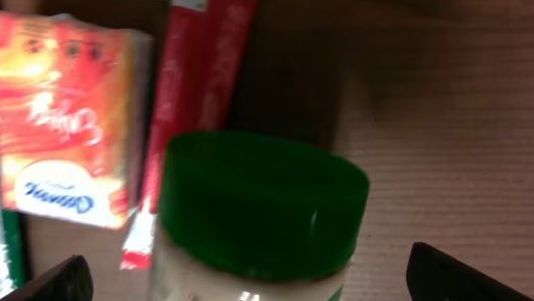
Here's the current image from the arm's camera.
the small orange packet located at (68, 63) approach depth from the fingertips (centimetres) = 4
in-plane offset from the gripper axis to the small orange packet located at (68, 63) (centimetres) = 6 left, 5 up
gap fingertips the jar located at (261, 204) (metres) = 0.03
